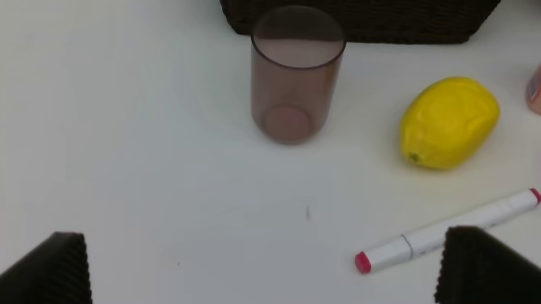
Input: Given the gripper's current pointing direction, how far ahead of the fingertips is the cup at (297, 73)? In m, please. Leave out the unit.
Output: 0.257
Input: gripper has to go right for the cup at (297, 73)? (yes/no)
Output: yes
